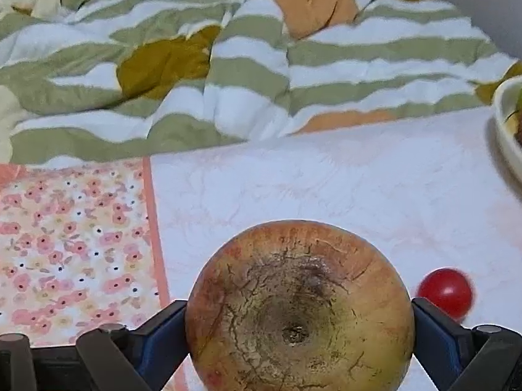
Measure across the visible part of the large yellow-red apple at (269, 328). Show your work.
True size ≈ 6.6 cm
Opposite edges: (186, 332), (413, 323)
Size in the image = √((413 - 186)² + (332 - 323)²) = 227 px
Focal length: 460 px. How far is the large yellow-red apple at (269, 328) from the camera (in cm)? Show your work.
Depth = focal length × true size / size in the image = 460 × 6.6 / 227 = 13.4 cm
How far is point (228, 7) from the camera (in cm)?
80.1
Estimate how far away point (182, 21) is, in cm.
77.5
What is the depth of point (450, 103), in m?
0.636
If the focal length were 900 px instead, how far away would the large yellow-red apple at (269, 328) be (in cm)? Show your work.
Depth = focal length × true size / size in the image = 900 × 6.6 / 227 = 26.2 cm
